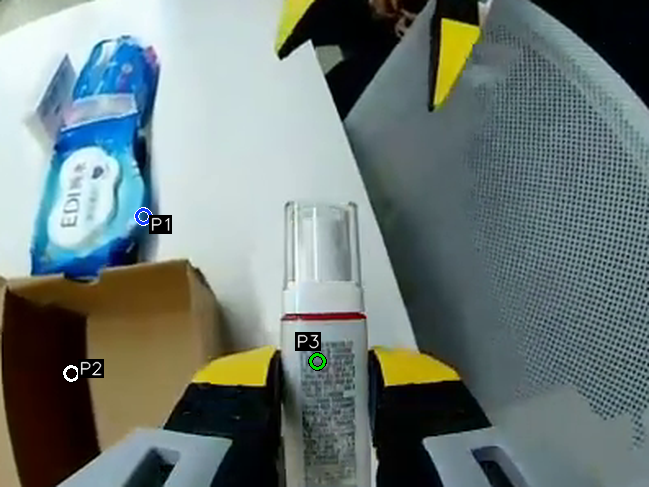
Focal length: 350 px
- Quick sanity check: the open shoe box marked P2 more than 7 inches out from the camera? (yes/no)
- Yes
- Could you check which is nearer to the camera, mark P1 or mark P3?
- Mark P3
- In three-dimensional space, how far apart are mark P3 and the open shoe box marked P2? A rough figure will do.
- 10 inches
